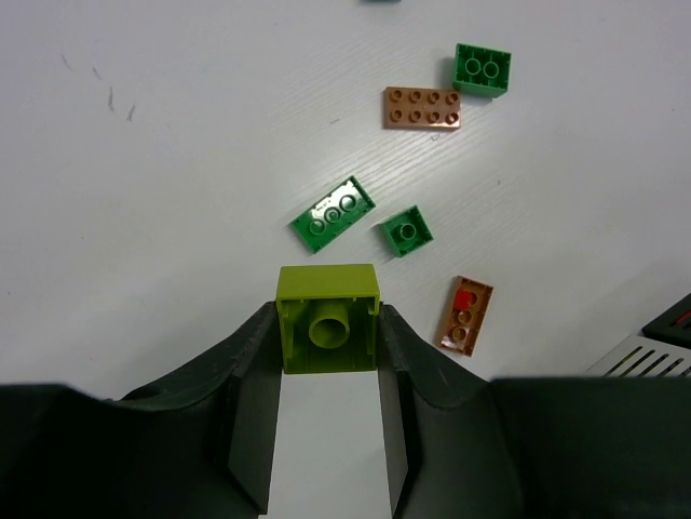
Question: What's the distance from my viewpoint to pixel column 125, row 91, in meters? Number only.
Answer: 0.319

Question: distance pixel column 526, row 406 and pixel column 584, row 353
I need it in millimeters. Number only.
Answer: 423

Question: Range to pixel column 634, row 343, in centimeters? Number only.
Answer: 38.8

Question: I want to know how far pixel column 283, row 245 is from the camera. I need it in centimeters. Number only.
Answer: 34.3

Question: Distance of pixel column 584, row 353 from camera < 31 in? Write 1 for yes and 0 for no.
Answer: 1

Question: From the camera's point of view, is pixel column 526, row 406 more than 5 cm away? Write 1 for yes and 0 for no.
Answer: 0

